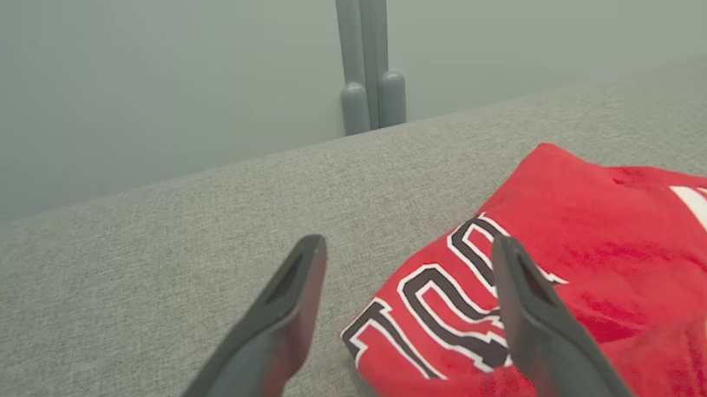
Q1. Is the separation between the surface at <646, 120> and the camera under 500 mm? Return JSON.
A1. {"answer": true}

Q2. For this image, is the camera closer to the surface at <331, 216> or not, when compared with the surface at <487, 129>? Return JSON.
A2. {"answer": true}

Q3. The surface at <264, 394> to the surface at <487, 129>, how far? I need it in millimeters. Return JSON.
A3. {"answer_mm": 246}

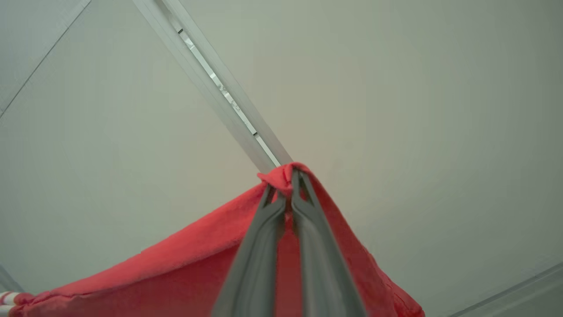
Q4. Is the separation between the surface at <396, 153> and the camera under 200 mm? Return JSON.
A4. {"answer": false}

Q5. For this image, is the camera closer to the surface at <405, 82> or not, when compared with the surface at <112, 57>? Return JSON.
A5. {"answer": true}

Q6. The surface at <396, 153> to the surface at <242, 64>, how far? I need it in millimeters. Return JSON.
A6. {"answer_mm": 330}

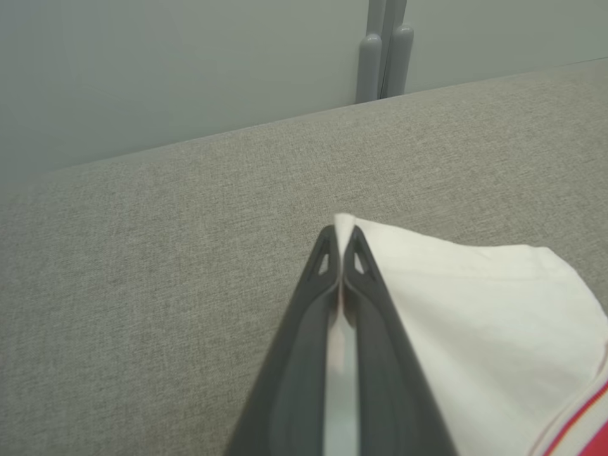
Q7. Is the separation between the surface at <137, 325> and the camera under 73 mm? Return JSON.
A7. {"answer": false}

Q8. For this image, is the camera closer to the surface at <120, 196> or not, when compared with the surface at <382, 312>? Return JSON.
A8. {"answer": false}

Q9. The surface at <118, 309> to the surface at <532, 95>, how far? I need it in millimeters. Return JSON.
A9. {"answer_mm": 305}

